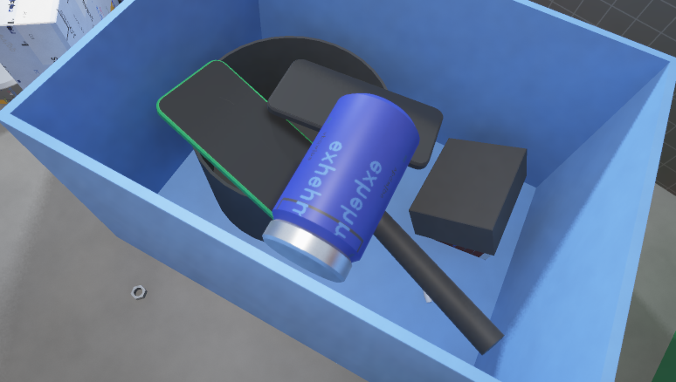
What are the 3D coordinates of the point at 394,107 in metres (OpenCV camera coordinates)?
(0.039, -0.058, 0.307)

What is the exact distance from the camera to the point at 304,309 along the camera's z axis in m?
0.297

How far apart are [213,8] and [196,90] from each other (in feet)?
0.378

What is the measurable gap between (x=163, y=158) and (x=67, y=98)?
0.161 meters

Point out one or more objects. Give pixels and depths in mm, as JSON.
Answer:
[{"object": "jar", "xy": [343, 186], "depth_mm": 286}, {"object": "phone", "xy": [236, 132], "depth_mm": 372}, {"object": "box", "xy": [470, 194], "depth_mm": 434}]

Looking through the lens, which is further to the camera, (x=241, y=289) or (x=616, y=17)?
(x=616, y=17)

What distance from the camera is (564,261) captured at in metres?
0.359

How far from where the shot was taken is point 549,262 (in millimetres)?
387

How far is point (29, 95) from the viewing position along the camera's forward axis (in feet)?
0.951

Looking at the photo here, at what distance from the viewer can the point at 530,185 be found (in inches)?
21.49

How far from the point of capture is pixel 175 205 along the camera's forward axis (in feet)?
0.864

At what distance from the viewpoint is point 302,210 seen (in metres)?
0.281

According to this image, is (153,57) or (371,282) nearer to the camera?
(153,57)

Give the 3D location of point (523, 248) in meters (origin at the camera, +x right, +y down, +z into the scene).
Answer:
(0.197, 0.062, 0.475)

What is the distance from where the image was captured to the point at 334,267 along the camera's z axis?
0.281m

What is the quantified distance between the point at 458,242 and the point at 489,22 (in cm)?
20.8

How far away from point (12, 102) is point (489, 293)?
45.7cm

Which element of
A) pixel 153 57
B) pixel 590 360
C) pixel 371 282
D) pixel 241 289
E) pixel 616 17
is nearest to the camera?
pixel 590 360
